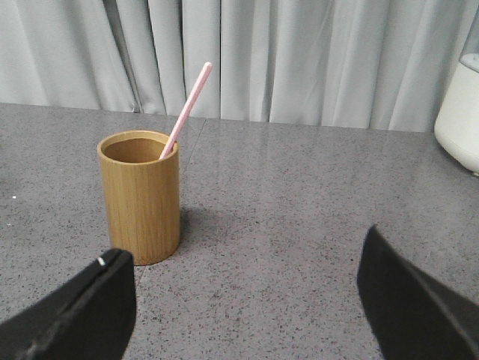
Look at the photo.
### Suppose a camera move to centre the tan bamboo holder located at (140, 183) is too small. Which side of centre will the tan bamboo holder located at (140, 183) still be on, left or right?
Left

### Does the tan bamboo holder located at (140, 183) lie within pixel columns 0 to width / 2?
Yes

